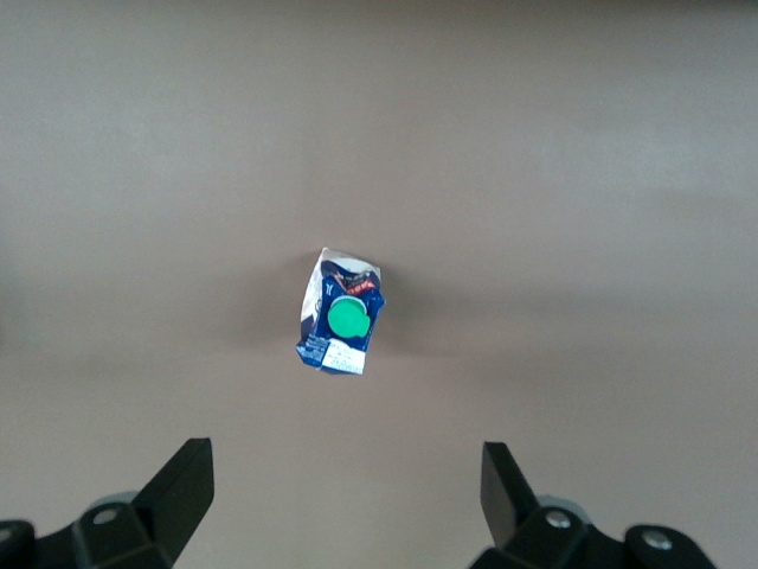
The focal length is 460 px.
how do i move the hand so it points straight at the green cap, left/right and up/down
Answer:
Left 1.5 centimetres and up 0.7 centimetres
